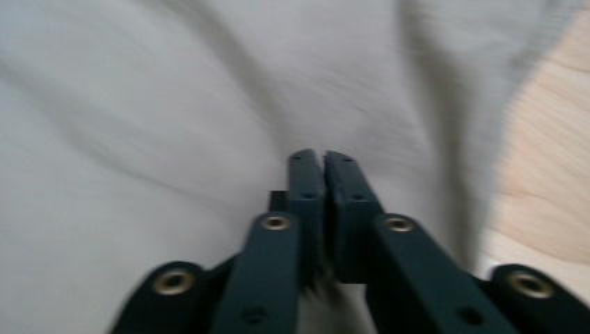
**Question:** Find the distance between the spot at pixel (185, 153) and the camera. Reply in plain English.
**Answer:** The camera is 4.0 inches from the spot at pixel (185, 153).

**Question:** How far does the spot at pixel (436, 102) lie from the point of view of this shot? Reply in plain English.
**Answer:** The depth is 5.1 inches.

**Question:** State how much farther from the camera the spot at pixel (304, 29) is than the spot at pixel (480, 177). Reply in plain English.
**Answer:** Looks like 2.0 inches.

**Question:** Give me the range from the camera to the spot at pixel (401, 274). Reply in plain English.
**Answer:** Somewhere near 2.2 inches.

**Question:** The spot at pixel (199, 189): less than 2.7 inches from camera? True or false?
**Answer:** false

**Question:** The spot at pixel (476, 150) is how far from the camera? Reply in plain English.
**Answer:** Roughly 4.4 inches from the viewpoint.

